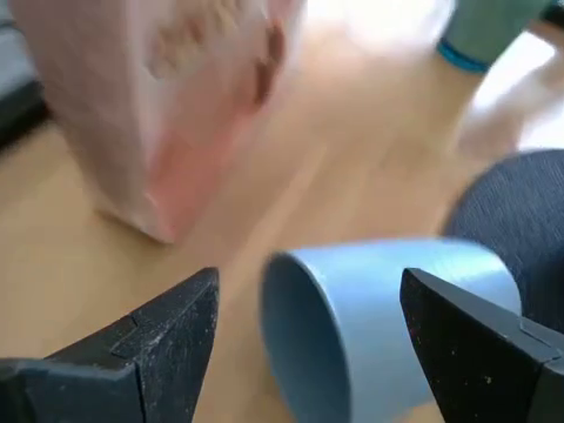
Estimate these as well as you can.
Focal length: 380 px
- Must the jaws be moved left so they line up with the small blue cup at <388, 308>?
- no
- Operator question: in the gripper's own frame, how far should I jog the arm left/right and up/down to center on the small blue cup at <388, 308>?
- 1.2 inches to the right, 0.8 inches down
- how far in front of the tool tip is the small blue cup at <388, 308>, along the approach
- about 0.7 inches
